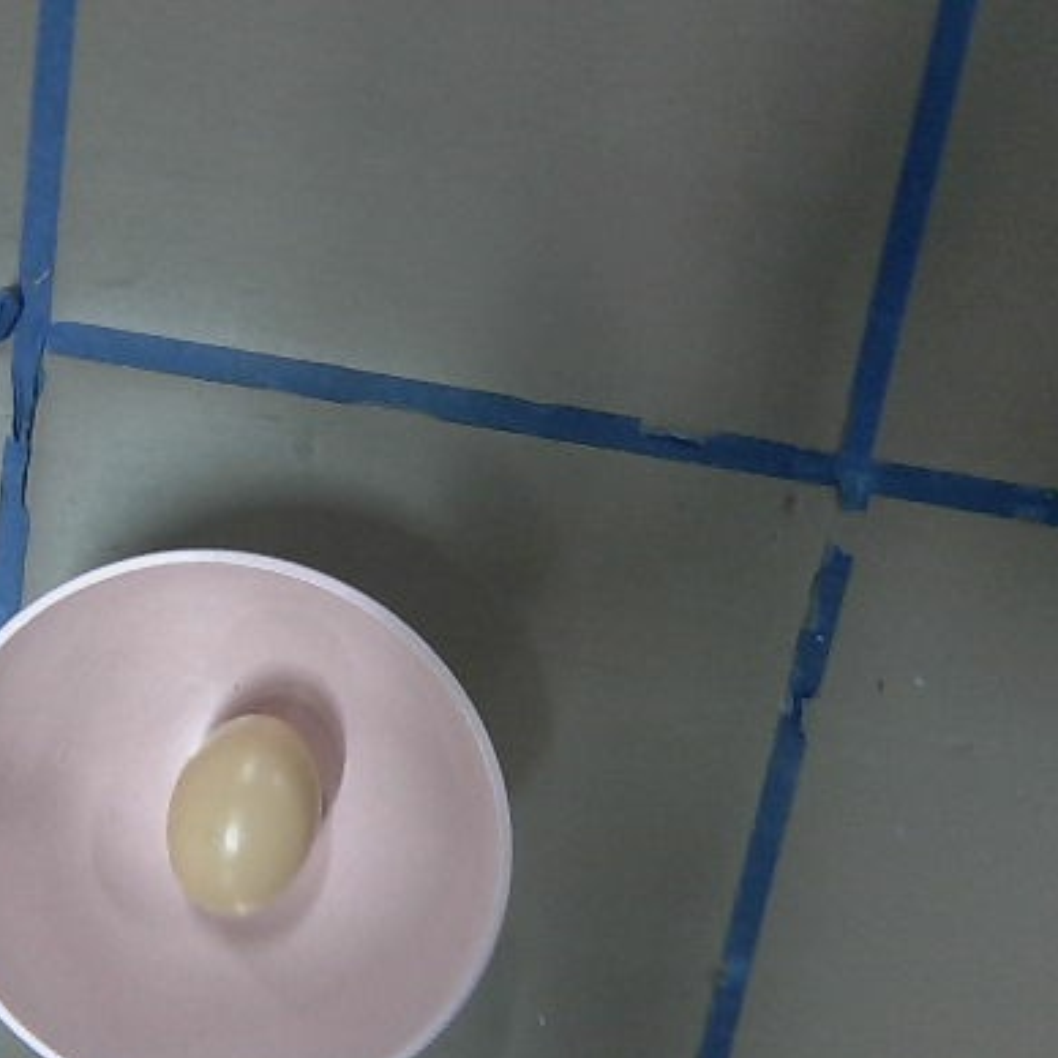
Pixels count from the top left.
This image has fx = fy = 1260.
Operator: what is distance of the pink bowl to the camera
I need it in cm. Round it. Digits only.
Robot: 36
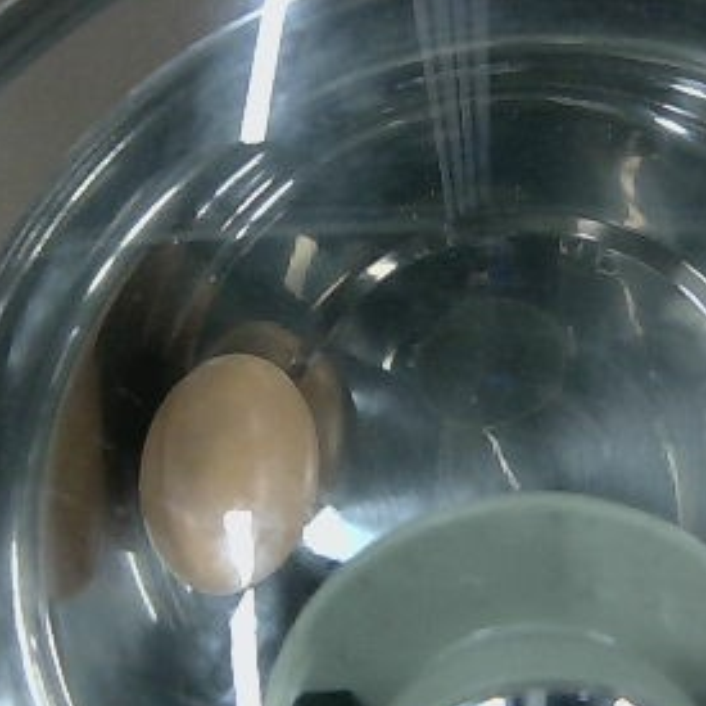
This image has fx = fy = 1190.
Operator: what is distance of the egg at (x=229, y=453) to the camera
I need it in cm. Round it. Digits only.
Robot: 26
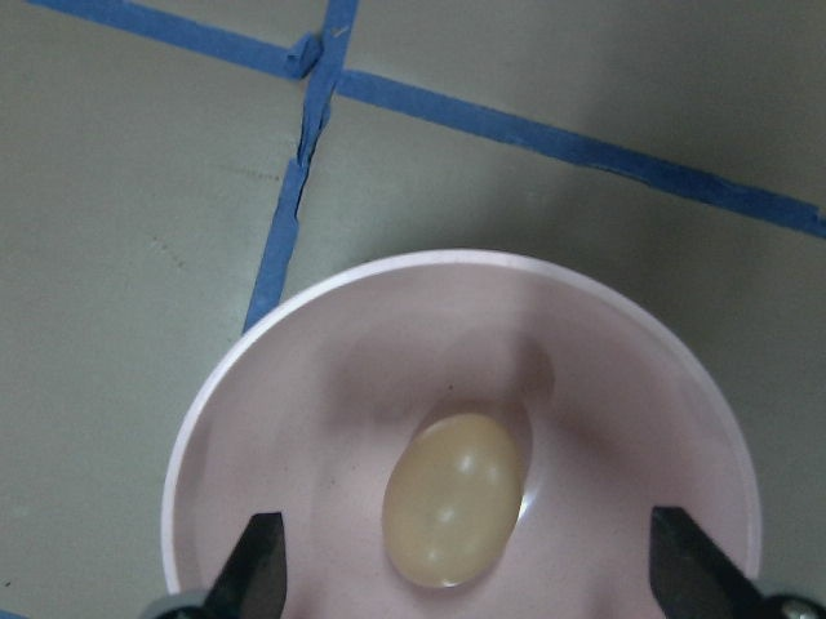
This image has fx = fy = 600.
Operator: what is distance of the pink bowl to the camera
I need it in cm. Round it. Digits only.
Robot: 20
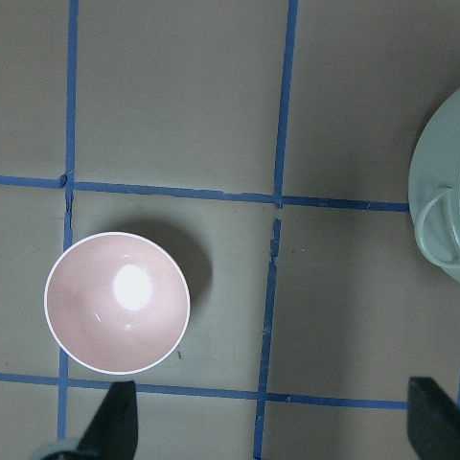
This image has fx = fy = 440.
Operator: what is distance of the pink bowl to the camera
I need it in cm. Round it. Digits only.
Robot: 51
